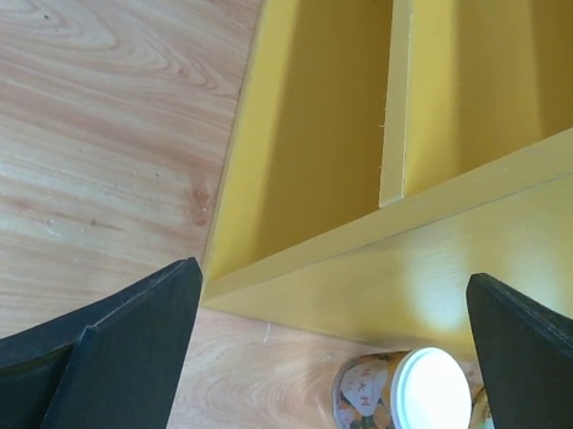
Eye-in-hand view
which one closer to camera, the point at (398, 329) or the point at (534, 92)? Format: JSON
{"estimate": "point at (534, 92)"}
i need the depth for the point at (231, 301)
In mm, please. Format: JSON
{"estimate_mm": 286}
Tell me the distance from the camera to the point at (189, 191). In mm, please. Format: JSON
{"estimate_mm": 329}
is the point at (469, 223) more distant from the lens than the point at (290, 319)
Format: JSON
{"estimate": false}
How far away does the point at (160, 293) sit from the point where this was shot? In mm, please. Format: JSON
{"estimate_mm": 121}
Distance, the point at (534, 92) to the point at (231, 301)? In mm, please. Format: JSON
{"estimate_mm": 206}
